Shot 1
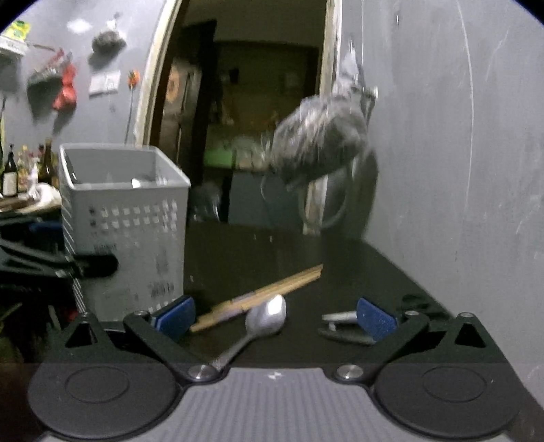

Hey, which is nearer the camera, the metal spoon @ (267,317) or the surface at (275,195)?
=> The metal spoon @ (267,317).
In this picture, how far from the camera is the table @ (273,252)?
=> 0.500 m.
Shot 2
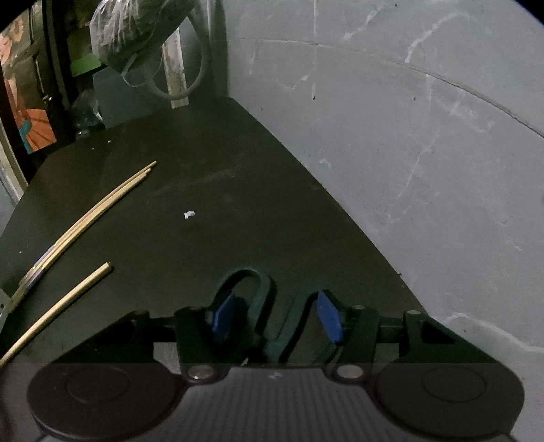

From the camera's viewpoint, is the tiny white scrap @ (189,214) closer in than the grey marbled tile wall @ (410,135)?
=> No.
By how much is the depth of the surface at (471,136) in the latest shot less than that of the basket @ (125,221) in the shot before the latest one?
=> 0.084 m.
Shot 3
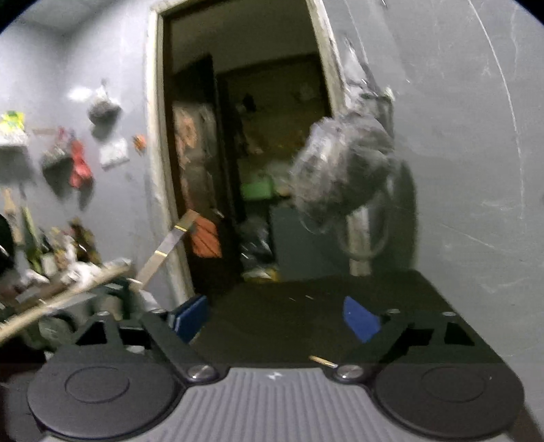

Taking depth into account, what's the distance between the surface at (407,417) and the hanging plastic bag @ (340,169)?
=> 0.524 m.
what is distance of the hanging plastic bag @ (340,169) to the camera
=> 0.522 m.
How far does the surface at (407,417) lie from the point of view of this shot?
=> 0.034 m.
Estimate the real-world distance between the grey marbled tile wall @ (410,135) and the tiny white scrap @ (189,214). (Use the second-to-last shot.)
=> 0.201 m.
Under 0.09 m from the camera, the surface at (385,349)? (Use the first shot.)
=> Yes.
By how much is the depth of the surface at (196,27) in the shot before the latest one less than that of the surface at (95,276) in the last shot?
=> 0.321 m.
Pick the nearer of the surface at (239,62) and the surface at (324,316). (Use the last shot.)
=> The surface at (324,316).
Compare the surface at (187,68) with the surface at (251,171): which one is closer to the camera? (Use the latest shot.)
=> The surface at (187,68).
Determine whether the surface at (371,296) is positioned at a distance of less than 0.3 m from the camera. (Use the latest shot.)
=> No.
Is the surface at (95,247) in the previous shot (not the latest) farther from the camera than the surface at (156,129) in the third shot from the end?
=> No.
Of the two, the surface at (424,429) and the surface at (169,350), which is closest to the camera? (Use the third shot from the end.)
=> The surface at (424,429).
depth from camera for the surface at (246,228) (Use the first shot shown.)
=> 0.667 m.
